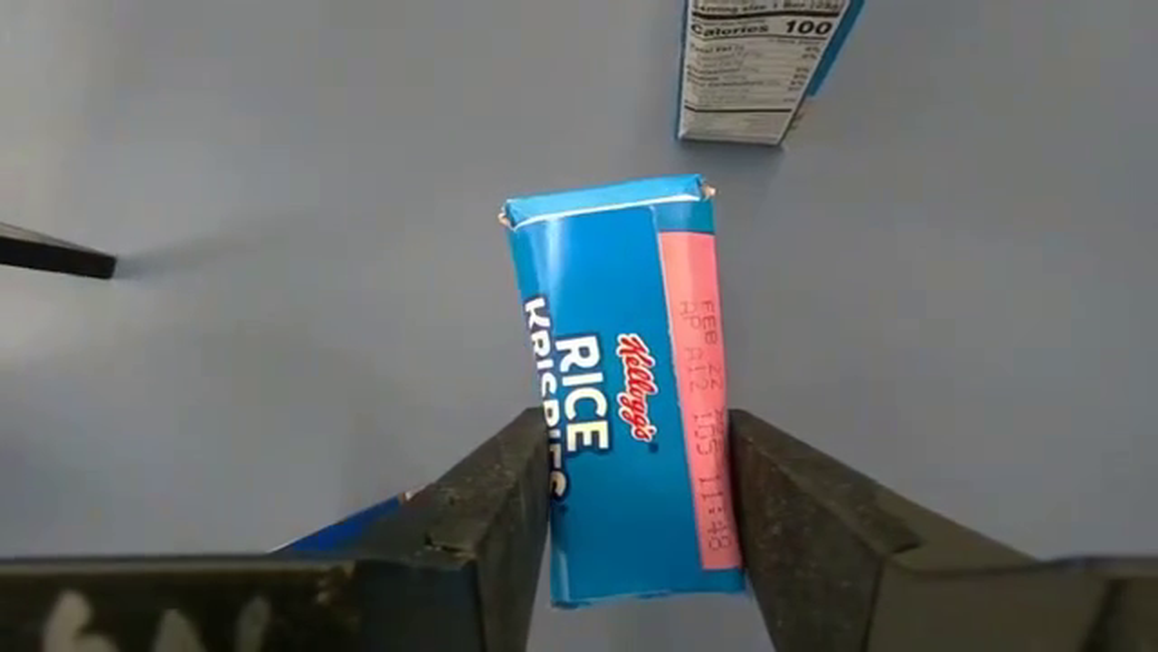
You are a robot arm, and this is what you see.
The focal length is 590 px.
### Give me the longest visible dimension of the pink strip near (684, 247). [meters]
The maximum extent of the pink strip near (684, 247) is roughly 0.056 meters.

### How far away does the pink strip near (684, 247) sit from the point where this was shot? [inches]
The pink strip near (684, 247) sits 3.8 inches from the camera.

